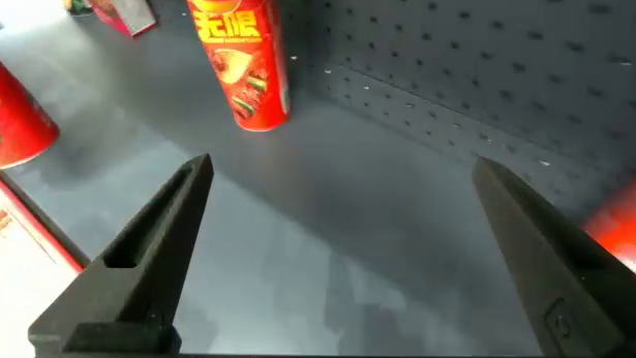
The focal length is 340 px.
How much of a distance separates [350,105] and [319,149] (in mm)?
70

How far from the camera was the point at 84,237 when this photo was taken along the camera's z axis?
325 millimetres

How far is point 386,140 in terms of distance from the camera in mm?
376

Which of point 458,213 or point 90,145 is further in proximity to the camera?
point 90,145

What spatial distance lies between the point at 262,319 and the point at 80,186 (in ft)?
0.81

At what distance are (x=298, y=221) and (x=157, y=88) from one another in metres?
0.28

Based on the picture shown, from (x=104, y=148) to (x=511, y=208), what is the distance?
0.42 meters

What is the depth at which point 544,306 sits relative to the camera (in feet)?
0.28

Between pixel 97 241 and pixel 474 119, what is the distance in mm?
376

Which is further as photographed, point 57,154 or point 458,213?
point 57,154

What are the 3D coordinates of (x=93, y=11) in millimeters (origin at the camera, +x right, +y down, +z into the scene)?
(-370, -276, 554)

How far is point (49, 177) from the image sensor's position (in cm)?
37.2

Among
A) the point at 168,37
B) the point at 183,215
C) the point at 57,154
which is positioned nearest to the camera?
the point at 183,215

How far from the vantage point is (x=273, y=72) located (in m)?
0.34

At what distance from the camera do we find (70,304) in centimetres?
6.8

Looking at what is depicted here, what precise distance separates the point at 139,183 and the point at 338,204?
211 millimetres

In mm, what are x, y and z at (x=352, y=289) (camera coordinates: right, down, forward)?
(29, 95, 292)

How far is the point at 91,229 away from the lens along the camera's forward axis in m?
0.33

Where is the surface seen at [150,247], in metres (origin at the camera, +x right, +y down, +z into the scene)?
(-0.040, 0.017, 0.082)

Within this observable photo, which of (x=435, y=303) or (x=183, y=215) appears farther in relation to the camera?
(x=435, y=303)

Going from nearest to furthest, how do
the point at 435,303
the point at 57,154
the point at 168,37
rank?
1. the point at 435,303
2. the point at 57,154
3. the point at 168,37

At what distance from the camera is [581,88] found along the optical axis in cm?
24.3

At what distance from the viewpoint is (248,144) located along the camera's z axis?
387 millimetres
